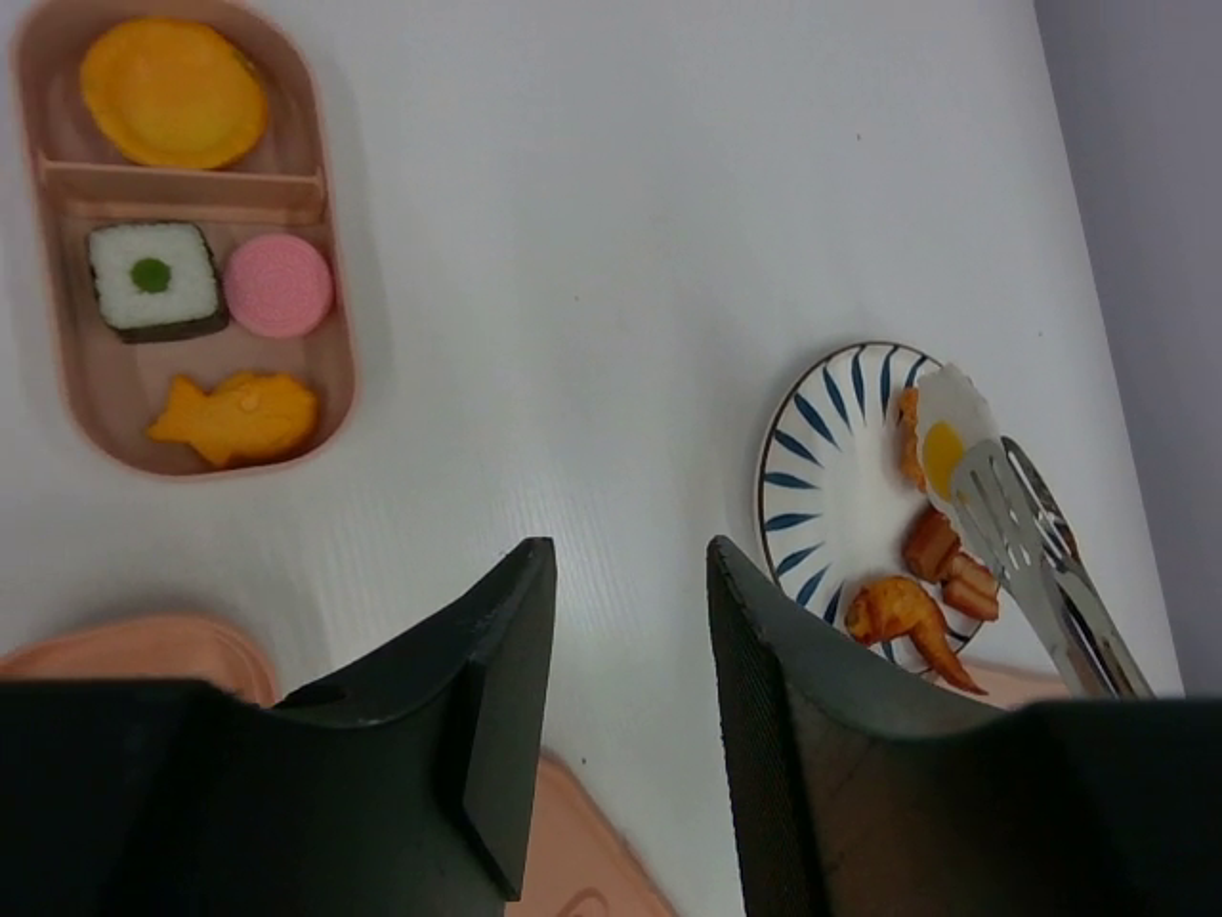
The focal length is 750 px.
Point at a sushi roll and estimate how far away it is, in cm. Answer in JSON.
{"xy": [155, 276], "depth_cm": 28.3}
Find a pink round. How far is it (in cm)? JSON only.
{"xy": [277, 277], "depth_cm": 30.7}
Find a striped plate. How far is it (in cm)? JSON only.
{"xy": [837, 507], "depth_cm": 44.3}
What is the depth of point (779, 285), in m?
0.446
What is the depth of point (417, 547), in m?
0.344
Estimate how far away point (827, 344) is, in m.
0.457
